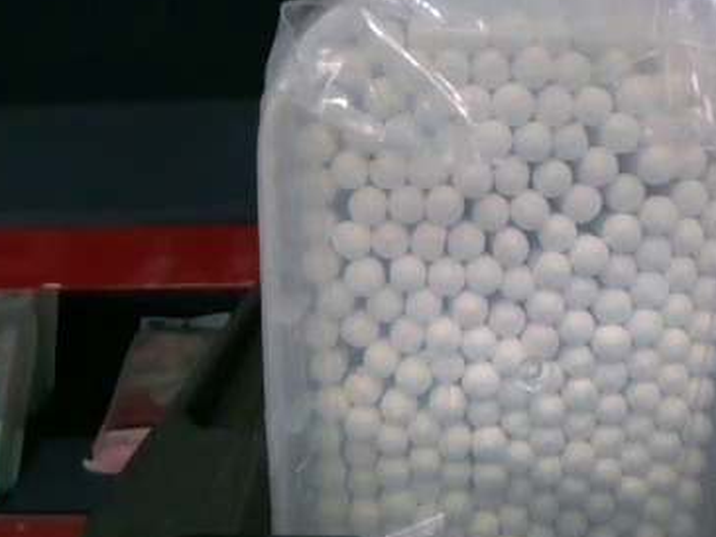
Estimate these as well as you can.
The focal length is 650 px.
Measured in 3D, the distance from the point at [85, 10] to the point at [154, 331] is 0.387 metres.
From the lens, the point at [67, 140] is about 0.482 metres away.
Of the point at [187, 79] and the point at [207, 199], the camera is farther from the point at [187, 79].
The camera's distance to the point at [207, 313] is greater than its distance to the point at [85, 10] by 0.265 metres.
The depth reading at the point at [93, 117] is 0.505 metres.
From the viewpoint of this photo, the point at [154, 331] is 0.854 metres away.
